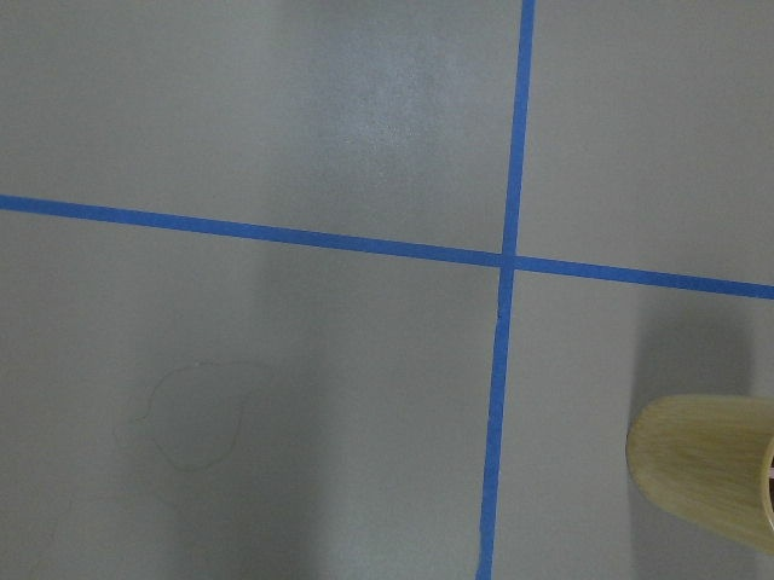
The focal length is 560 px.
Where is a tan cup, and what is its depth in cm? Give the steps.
Pixel: (699, 450)
Edge pixels: (700, 395), (700, 525)
Size in pixels = 525 - 395 = 130 px
True size ≈ 7.5 cm
Depth = focal length * true size / size in pixels = 560 * 7.5 / 130 = 32.3 cm
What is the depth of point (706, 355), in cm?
39.4
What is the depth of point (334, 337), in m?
0.381
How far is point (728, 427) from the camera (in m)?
0.289
